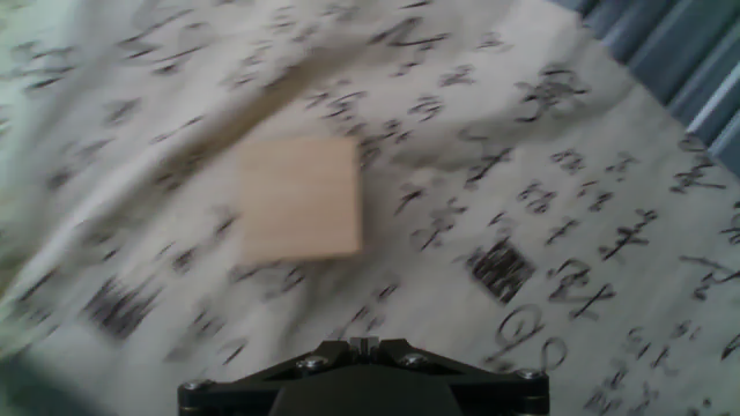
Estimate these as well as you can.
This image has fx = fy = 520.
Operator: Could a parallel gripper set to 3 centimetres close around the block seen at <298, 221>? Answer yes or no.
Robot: no
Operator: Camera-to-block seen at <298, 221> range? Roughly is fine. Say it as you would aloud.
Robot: twenty-six centimetres
